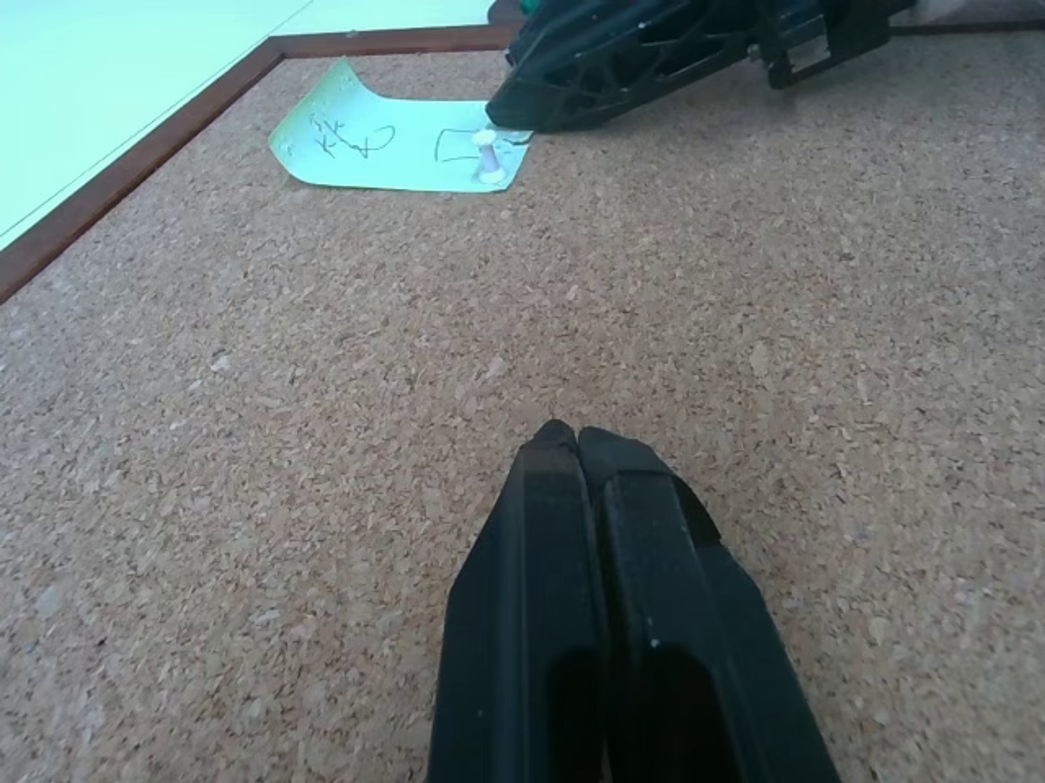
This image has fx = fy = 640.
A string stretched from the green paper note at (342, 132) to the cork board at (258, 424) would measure 11.4 cm.
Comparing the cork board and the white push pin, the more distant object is the white push pin.
